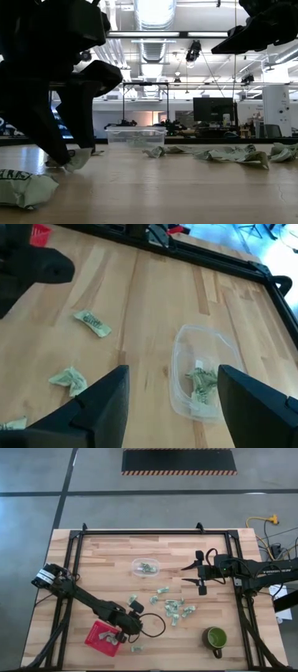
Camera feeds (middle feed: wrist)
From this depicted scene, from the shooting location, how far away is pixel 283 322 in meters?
0.566

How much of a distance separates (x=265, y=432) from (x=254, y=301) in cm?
57.8

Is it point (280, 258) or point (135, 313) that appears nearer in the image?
point (135, 313)

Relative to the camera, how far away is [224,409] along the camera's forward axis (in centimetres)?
9.8

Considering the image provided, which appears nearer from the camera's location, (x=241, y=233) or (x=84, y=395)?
(x=84, y=395)

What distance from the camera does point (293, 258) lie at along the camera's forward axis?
3.597m

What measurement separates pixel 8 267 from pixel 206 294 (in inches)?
15.42

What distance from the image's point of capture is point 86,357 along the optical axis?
354mm

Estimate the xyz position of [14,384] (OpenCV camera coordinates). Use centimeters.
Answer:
(-15.4, 5.6, 29.8)

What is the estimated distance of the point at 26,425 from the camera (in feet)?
0.887

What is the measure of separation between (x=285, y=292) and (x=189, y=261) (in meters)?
0.273

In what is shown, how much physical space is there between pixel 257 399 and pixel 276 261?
377.4 centimetres

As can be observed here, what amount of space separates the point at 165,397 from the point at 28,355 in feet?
0.605

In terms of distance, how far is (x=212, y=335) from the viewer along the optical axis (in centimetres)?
46.3

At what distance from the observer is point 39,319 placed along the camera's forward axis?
0.378m

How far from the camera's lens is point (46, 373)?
319mm

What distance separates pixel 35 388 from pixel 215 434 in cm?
22.6

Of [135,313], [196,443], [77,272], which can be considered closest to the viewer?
[196,443]

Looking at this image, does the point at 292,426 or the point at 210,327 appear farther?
the point at 210,327

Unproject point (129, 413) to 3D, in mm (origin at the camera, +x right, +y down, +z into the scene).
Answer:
(-24, 93, 312)

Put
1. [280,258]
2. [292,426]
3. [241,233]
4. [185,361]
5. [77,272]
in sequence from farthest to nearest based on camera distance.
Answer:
[241,233], [280,258], [77,272], [185,361], [292,426]

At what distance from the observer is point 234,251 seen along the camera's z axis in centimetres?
76.5

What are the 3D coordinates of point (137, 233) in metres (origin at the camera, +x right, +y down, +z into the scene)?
(-0.028, -0.245, 0.620)
